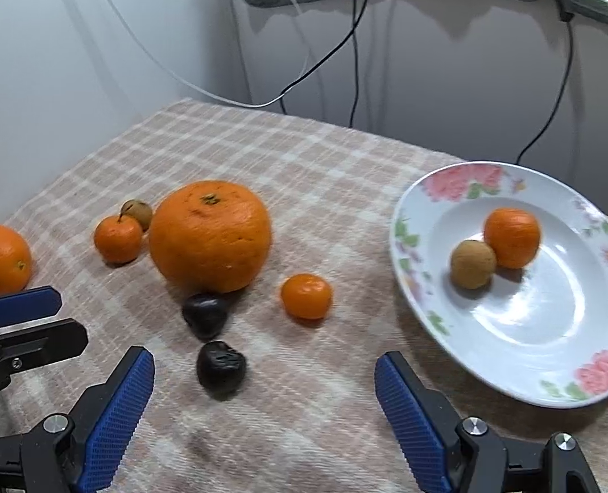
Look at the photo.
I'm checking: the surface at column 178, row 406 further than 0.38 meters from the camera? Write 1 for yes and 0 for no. 0
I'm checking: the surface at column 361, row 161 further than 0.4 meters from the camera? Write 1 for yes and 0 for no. 0
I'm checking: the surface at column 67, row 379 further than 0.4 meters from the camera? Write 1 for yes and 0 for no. 0
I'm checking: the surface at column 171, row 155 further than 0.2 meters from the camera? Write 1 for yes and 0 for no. 1
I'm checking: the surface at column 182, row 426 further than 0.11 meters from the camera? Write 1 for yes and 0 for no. 1
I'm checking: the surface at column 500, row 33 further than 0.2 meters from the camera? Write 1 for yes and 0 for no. 1
